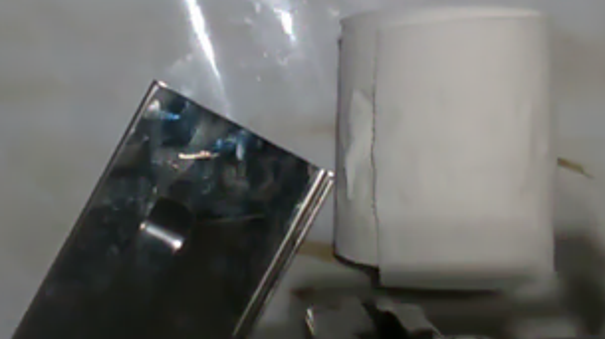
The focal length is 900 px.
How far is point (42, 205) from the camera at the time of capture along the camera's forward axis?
1.434 feet

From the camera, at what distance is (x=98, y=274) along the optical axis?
17.23 inches

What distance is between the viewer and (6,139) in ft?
1.43

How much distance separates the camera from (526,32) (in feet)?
1.28

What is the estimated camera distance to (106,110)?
0.44 m

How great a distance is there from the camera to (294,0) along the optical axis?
0.44 metres

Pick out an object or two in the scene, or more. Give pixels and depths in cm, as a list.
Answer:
- roll [445, 145]: 38.8 cm

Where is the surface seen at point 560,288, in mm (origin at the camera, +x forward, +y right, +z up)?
(451, 123, -57)

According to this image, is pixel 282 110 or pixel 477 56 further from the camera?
pixel 282 110

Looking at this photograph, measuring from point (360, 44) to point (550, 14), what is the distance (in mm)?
102

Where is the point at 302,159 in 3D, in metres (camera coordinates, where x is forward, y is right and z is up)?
(0.438, 0.000, 0.005)

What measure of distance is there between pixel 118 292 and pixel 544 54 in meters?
0.23

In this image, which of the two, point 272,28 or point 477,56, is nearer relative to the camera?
point 477,56

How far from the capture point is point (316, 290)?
17.57 inches

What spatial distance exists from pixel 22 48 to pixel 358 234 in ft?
0.61

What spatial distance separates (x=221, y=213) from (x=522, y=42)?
0.16 m

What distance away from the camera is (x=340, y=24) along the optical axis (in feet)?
1.44
